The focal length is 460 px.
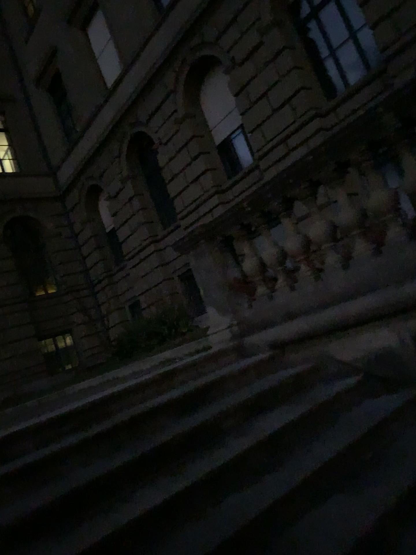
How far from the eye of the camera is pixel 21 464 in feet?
7.45

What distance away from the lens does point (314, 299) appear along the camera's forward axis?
3443mm

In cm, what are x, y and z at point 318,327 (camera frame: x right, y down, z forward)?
(77, 39, 317)

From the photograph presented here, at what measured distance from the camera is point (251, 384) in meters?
3.08

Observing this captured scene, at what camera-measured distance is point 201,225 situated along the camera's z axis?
4102mm

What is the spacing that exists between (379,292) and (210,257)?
170 centimetres

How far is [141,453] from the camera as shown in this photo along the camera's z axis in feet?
7.64

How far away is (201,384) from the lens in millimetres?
3105

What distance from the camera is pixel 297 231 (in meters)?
3.54

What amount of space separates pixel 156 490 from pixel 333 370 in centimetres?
160

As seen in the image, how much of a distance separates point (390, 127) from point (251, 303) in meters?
1.79

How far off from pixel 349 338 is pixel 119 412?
1.58m

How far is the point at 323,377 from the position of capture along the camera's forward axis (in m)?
3.09

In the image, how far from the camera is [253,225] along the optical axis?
3.85 metres

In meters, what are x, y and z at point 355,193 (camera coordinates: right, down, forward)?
(1.01, -0.53, 3.12)

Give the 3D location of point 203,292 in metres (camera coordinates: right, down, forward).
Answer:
(-0.03, 0.20, 4.25)
